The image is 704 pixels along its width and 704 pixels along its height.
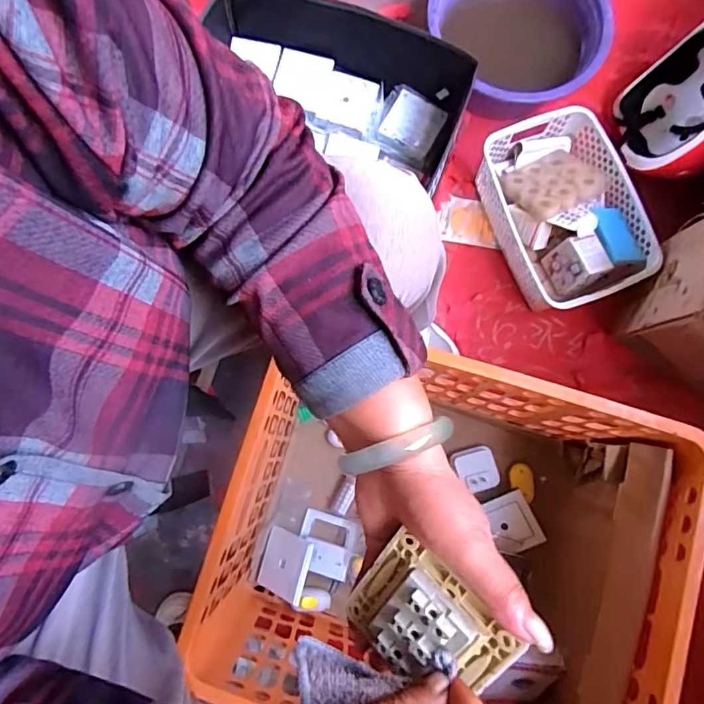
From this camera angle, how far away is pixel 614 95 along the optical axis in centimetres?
91.4

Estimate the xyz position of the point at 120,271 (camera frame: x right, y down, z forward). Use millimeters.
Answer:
(-111, -38, 233)

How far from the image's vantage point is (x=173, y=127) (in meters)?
0.229

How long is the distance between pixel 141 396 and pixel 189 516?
569mm

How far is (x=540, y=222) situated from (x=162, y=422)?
0.656 m

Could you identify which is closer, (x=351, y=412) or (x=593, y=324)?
(x=351, y=412)

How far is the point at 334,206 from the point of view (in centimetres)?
29.7

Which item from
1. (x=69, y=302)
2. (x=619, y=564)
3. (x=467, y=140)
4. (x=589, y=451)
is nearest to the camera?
(x=69, y=302)

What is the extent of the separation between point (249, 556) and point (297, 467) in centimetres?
14.1

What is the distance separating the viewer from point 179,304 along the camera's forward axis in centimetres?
30.1

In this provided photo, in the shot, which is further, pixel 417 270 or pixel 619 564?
pixel 619 564

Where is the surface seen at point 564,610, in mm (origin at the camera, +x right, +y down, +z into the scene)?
(279, 342, 662)

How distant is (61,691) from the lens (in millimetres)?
282

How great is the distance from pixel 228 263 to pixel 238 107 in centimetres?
8.7

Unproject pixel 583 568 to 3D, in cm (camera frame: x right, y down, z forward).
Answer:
(29.7, 28.0, 64.7)

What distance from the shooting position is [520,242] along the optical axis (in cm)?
79.2

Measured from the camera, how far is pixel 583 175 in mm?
785

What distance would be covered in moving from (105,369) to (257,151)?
0.481 feet

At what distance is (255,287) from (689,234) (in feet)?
2.337

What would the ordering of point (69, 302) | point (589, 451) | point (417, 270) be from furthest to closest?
point (589, 451) > point (417, 270) > point (69, 302)

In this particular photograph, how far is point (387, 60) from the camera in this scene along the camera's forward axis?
30.44 inches

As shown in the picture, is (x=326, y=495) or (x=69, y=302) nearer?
(x=69, y=302)

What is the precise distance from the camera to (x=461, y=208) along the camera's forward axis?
861mm
